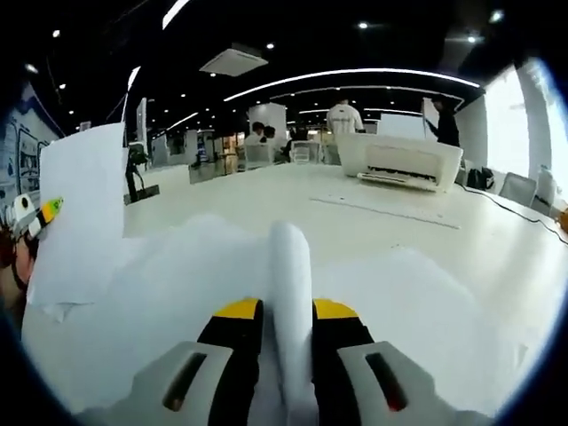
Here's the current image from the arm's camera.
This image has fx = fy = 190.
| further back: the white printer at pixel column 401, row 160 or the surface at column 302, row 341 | the white printer at pixel column 401, row 160 |
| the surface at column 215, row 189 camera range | 50.1 cm |
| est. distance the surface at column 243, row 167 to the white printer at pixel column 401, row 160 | 298.3 cm |
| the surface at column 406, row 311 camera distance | 10.4 cm |
